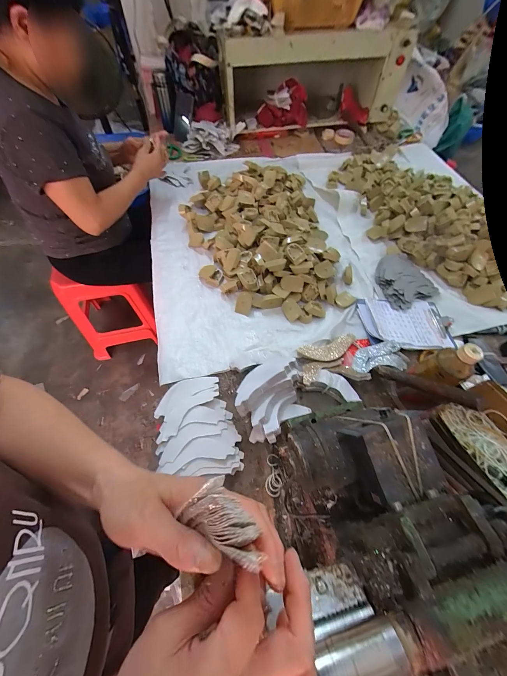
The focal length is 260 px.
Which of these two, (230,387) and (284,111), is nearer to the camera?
(230,387)

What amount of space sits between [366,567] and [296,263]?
0.598 meters

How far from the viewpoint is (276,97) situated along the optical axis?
1.133 m

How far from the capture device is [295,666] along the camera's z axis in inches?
5.75

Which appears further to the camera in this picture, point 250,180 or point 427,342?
point 250,180

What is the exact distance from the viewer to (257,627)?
0.144m

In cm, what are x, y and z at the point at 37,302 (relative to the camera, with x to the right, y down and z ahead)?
(-124.4, -20.3, 151.1)

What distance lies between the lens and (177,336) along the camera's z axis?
2.049ft

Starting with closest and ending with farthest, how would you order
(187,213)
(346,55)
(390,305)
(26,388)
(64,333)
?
(26,388), (390,305), (187,213), (346,55), (64,333)

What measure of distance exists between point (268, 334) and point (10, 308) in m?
1.732

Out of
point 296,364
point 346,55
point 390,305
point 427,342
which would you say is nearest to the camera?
point 296,364

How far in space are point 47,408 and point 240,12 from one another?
4.922ft

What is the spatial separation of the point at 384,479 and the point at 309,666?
19.6 cm

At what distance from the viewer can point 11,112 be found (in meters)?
0.537

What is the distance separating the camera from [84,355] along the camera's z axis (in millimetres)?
1347

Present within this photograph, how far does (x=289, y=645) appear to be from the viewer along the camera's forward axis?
0.150 metres

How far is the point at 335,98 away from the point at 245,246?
3.603 ft

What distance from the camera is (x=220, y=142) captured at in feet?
3.751

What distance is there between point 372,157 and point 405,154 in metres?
0.293

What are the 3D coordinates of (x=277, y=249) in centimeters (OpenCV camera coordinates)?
(6.6, -24.1, 71.4)

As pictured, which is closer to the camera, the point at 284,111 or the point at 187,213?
the point at 187,213

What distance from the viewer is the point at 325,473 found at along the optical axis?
0.353m

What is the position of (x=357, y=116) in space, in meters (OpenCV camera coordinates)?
(0.505, -1.074, 1.271)
